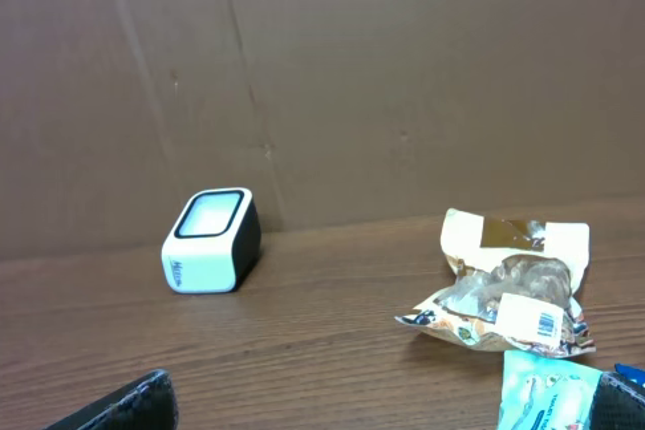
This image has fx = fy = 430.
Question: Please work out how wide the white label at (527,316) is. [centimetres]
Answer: roughly 4.8 centimetres

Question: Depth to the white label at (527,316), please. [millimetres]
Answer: roughly 347 millimetres

